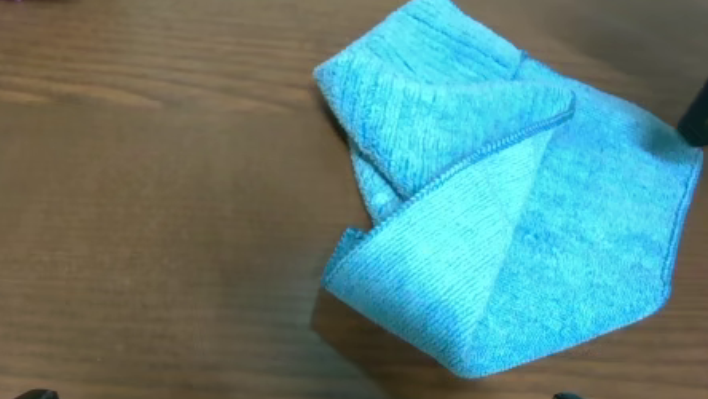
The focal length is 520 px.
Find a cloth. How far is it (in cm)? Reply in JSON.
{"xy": [562, 187], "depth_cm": 27.8}
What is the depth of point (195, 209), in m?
0.25
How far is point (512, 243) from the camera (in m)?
0.25
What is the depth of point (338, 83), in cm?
28.9
